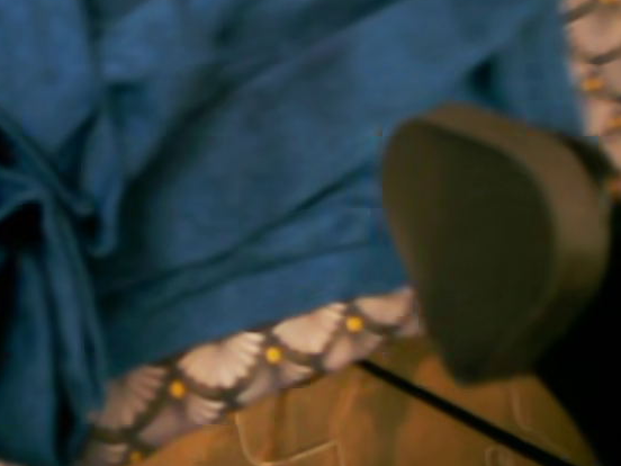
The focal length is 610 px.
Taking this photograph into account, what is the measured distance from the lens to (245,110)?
0.177 metres

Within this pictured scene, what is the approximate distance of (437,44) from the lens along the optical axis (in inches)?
7.95

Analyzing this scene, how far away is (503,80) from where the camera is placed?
0.251m

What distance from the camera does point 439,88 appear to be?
204 mm

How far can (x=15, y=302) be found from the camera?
148 millimetres

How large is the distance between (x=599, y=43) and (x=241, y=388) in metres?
0.223

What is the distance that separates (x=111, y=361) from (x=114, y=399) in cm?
1.7

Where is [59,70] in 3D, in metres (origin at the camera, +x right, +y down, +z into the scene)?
(-0.063, -0.041, 0.142)

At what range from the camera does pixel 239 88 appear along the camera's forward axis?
17.7 cm

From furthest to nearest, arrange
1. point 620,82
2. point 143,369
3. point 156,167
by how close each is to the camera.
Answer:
point 620,82 → point 143,369 → point 156,167

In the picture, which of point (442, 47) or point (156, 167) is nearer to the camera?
point (156, 167)

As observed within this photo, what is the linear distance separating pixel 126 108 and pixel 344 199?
81mm

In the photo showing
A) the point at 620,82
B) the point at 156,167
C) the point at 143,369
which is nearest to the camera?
the point at 156,167

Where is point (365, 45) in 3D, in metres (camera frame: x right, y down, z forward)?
(0.016, -0.058, 0.191)

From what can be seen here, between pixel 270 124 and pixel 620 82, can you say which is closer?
pixel 270 124

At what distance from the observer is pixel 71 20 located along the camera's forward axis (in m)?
0.142

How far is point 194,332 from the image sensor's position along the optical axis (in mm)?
201

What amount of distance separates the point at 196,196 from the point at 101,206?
0.104ft

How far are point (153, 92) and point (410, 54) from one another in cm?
8.5

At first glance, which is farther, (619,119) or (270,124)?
(619,119)

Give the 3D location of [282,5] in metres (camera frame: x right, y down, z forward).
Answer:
(-0.009, -0.073, 0.194)

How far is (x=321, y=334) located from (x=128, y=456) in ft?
0.268

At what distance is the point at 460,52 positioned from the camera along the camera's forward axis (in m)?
0.206
